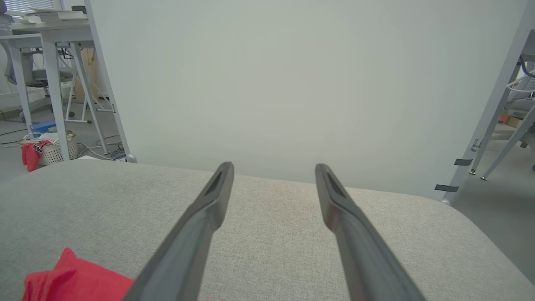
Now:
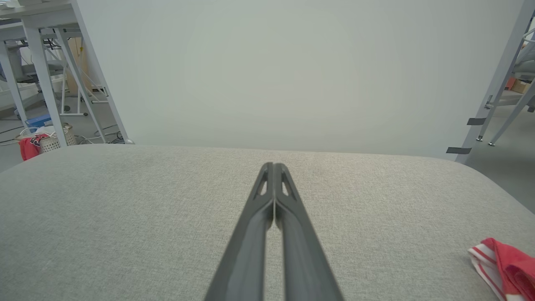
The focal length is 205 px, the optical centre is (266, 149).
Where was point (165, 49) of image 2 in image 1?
[174, 76]
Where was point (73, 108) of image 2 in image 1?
[78, 114]
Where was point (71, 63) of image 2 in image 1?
[81, 72]
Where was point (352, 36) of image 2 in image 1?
[347, 78]
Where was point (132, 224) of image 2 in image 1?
[130, 249]
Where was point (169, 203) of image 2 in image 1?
[166, 230]
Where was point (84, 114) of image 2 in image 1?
[88, 122]
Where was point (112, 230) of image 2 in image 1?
[111, 254]
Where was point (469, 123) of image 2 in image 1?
[456, 163]
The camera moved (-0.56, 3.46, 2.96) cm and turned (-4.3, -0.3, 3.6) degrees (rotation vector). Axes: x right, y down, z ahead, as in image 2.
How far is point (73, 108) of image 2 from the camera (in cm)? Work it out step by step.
Same point in image 1: (78, 114)
Lens distortion: too large to triangulate
Estimated depth ≈ 218.2 cm
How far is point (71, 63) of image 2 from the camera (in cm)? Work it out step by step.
Same point in image 1: (81, 72)
Lens distortion: too large to triangulate
Estimated depth ≈ 119.1 cm
